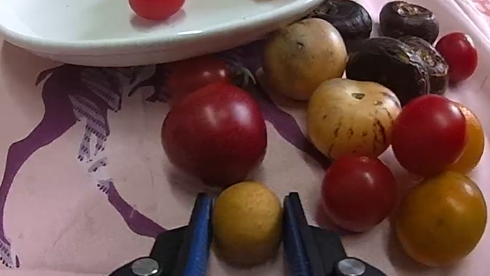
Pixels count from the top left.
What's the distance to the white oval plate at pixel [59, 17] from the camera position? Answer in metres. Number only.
0.19
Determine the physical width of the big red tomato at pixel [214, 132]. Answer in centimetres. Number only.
4
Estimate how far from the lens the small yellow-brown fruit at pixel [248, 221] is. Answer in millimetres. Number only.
107
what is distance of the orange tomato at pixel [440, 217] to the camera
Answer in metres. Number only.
0.10
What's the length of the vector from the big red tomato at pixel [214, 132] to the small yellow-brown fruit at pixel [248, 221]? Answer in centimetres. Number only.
3
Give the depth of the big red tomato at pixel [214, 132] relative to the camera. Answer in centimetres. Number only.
11
